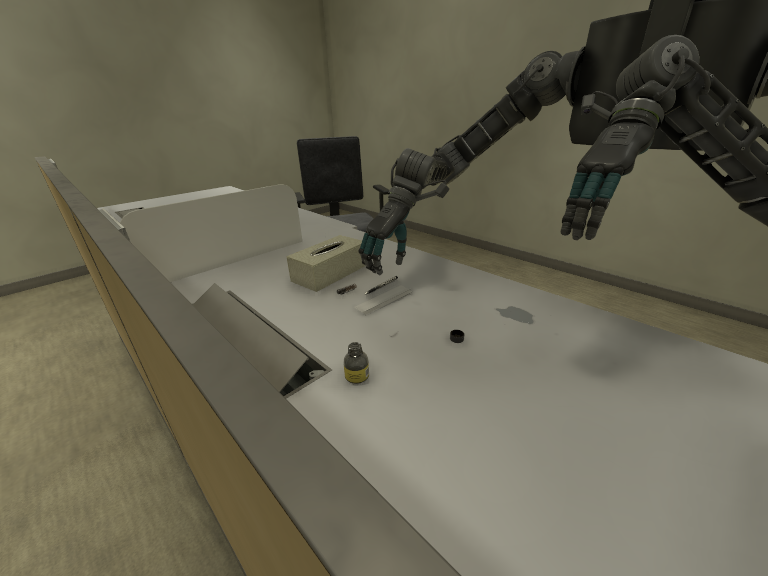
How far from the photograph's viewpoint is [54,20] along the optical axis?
7.350ft

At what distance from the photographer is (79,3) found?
2.292m

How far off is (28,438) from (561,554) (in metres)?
1.957

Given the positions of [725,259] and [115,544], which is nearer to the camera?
[115,544]

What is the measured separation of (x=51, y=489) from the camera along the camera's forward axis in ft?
3.930

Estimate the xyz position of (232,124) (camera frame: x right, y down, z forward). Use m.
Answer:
(-1.412, -1.524, 3.187)

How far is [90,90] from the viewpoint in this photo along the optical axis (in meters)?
2.461

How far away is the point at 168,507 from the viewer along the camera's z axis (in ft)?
3.723

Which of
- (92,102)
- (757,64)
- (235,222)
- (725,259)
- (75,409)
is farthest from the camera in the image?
(92,102)

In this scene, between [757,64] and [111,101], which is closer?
[757,64]

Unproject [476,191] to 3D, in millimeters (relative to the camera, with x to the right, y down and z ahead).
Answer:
(792, -826, 2927)

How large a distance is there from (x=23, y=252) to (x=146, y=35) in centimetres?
184.5

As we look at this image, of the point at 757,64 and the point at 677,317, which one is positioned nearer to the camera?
the point at 757,64

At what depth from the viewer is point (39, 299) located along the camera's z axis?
2.423 metres

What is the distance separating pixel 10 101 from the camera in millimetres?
2220

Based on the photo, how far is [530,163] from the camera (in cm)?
253.3

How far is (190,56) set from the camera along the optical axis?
2803 millimetres

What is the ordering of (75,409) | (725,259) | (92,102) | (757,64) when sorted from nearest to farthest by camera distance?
(757,64) < (75,409) < (725,259) < (92,102)

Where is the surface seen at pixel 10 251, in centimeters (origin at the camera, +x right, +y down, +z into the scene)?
(-266.3, -26.0, 243.8)

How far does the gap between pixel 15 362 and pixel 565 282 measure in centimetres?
336.3

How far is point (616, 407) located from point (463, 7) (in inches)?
117.25

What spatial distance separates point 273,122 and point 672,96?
3.623 meters

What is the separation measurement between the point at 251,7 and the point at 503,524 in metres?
3.988
